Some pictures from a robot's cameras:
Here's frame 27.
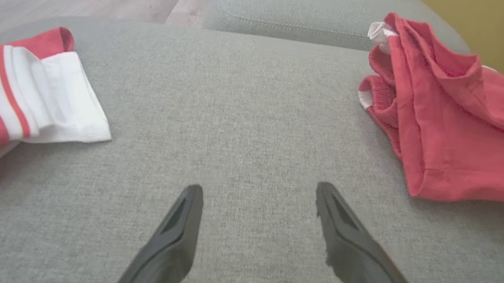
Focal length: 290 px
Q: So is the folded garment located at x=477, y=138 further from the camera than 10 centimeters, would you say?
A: yes
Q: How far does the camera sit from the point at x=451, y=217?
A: ~17.3 centimeters
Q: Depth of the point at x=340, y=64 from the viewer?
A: ~32.3 centimeters
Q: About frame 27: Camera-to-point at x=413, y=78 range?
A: ~18.2 centimeters
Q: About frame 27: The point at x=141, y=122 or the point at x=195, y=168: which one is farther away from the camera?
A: the point at x=141, y=122
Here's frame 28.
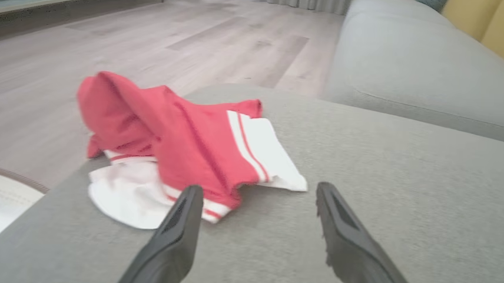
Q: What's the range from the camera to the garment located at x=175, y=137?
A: ~22.5 centimeters
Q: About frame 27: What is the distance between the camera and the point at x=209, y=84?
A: ~25.4 centimeters
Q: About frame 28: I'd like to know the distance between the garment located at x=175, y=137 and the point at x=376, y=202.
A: ~18.0 centimeters
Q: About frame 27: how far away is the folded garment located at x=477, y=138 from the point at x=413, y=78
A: ~5.2 centimeters
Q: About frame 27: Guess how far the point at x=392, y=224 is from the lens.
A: ~16.5 centimeters
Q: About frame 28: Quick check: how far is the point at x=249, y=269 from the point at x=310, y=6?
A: ~383.1 centimeters
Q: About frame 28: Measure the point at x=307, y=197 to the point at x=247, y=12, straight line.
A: ~299.2 centimeters
